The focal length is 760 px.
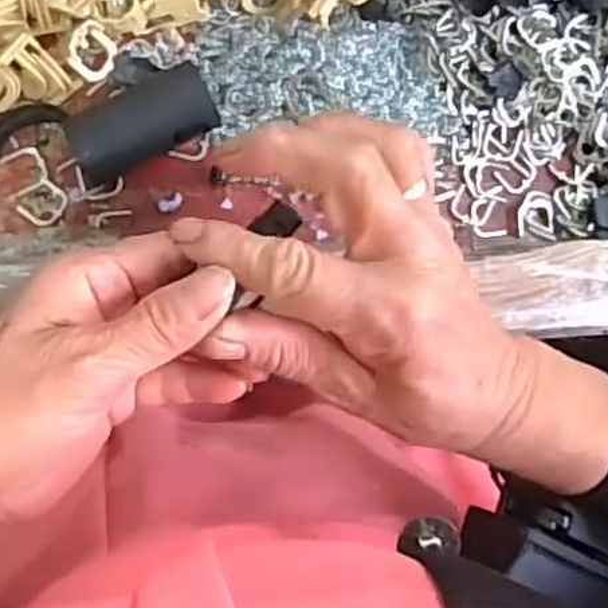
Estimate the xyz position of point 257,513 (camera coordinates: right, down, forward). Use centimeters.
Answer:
(-1.9, 8.0, 30.5)

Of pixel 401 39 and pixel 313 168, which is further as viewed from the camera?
pixel 401 39

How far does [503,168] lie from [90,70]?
0.658 feet

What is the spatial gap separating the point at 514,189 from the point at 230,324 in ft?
0.64

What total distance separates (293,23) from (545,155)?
141 millimetres

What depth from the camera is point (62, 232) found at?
12.74 inches

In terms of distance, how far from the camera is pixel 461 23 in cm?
35.8

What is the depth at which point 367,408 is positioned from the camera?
253mm

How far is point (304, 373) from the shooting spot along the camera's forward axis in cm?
24.8

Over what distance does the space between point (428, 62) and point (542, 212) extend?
0.305 ft

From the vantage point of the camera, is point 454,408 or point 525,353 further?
point 525,353

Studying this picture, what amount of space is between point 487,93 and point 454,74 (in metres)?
0.02

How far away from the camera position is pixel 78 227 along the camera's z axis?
326mm

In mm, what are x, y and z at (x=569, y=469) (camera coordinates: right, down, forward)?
(89, 55, 274)

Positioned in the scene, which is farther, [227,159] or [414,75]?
[414,75]

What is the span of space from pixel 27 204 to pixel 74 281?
11.1 centimetres

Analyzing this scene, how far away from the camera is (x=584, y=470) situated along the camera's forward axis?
27.5 cm

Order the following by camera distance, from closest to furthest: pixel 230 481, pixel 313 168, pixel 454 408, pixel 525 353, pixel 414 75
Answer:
pixel 313 168
pixel 454 408
pixel 525 353
pixel 230 481
pixel 414 75

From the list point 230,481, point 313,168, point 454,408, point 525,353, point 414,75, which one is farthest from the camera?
point 414,75

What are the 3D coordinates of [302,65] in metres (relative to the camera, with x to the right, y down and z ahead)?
(-0.001, -0.106, 0.330)

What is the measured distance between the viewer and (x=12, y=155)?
12.63 inches

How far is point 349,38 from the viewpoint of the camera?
1.112ft

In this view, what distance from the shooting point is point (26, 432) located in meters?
0.21
